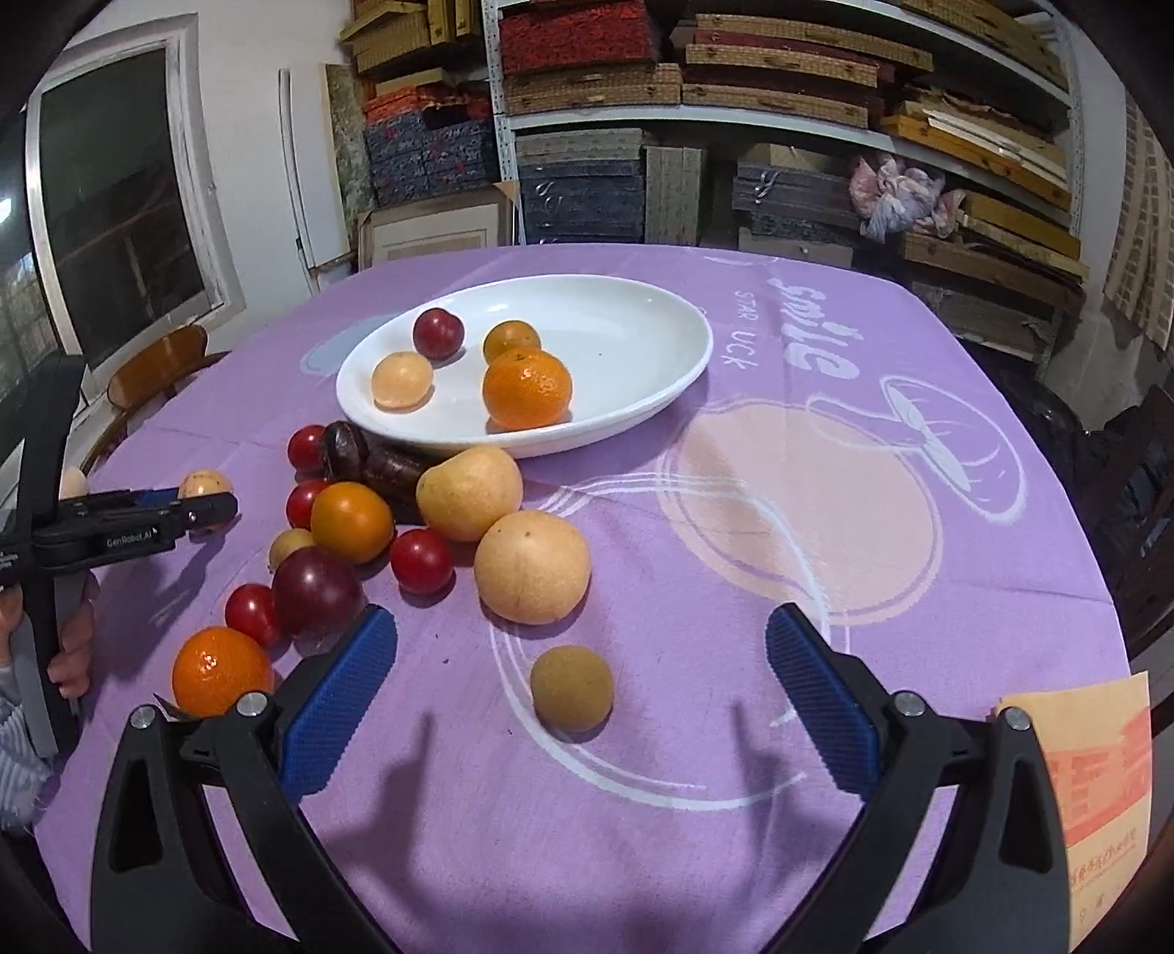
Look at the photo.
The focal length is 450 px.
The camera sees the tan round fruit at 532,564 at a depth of 15.7cm.
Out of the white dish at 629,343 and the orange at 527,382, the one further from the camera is the white dish.
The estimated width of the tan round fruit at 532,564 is 4.4cm.
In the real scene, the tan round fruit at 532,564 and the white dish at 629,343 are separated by 22.4cm, point to point.
